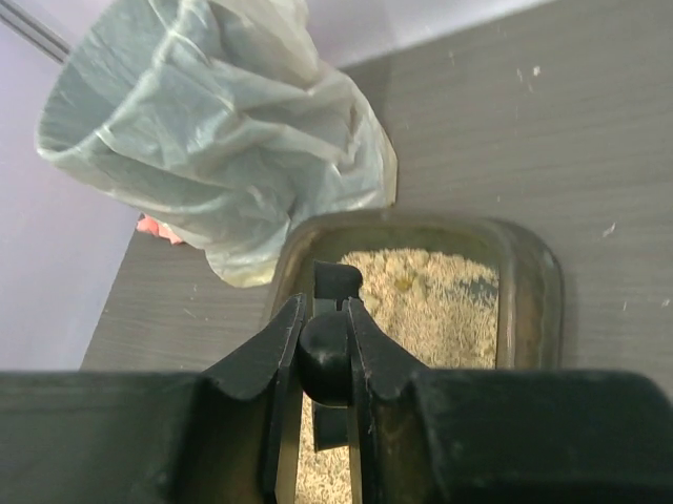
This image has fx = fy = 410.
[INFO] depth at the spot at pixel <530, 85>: 45 centimeters
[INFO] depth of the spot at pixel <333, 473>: 37 centimeters
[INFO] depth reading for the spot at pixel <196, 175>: 37 centimeters
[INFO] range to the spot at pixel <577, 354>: 33 centimeters
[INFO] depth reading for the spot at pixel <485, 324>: 37 centimeters
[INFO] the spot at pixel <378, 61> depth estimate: 61 centimeters
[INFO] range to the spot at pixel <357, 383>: 8 centimeters
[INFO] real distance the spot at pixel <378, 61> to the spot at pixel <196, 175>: 37 centimeters
